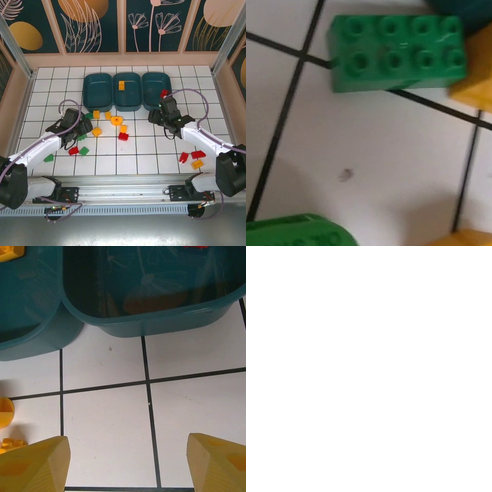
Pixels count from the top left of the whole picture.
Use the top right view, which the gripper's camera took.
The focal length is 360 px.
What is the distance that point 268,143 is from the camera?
162 mm

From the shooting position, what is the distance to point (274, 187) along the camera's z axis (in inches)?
6.28

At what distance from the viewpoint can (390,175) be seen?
0.587ft

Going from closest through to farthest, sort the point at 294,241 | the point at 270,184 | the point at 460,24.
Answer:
the point at 294,241 < the point at 270,184 < the point at 460,24

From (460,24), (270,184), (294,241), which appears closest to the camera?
(294,241)

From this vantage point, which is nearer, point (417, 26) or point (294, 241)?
point (294, 241)

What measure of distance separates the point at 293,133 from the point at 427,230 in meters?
0.082

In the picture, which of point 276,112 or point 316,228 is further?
point 276,112

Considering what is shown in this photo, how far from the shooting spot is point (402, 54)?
16.6 cm

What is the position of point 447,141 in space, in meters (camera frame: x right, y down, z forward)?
(0.041, 0.010, 0.192)

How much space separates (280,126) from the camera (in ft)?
0.543

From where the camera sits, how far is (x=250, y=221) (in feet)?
0.503

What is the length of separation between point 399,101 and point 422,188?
4.6cm

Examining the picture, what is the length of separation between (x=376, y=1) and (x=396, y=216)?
0.111m

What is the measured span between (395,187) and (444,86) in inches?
2.34

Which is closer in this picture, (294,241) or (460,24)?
(294,241)

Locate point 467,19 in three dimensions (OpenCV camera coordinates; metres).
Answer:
(0.049, -0.051, 0.188)

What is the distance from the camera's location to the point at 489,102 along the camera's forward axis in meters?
0.189

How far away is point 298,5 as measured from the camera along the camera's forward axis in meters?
0.179

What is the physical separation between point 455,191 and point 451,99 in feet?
0.161

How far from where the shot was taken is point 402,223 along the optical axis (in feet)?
0.579

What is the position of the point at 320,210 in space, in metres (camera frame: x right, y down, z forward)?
(-0.023, 0.041, 0.165)

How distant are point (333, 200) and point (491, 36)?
0.346 feet
